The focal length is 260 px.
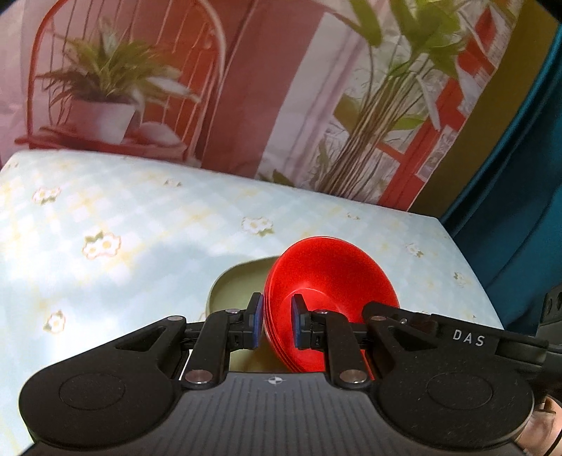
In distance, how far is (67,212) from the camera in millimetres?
257

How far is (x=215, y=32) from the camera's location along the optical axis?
30.3cm

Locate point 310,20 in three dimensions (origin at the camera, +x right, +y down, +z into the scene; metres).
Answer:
(0.055, -0.317, 0.301)

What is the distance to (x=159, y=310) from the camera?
0.229m

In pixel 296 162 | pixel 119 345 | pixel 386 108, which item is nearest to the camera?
pixel 119 345

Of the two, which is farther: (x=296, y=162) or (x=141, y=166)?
(x=296, y=162)

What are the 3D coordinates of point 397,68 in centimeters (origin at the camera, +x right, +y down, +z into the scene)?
(21.2, -28.0, 35.5)

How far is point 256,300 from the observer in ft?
0.404

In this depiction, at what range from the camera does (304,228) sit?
38.2 cm

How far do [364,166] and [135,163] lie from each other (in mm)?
409

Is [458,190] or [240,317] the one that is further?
[458,190]

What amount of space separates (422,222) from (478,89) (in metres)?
0.341

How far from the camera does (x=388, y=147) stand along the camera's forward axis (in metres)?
0.466

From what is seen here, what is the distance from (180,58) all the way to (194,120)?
117 millimetres

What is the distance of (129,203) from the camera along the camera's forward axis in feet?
0.995

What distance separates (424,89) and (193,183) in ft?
1.444

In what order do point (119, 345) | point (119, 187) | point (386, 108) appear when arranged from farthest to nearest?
1. point (386, 108)
2. point (119, 187)
3. point (119, 345)

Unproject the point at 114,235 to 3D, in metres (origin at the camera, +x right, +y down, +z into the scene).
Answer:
(-0.182, 0.005, 0.265)

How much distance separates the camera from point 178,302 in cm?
24.2

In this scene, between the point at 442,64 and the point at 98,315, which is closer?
the point at 98,315

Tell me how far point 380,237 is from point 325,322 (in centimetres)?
38.0

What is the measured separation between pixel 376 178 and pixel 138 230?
43.6 cm

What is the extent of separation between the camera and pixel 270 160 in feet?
1.627
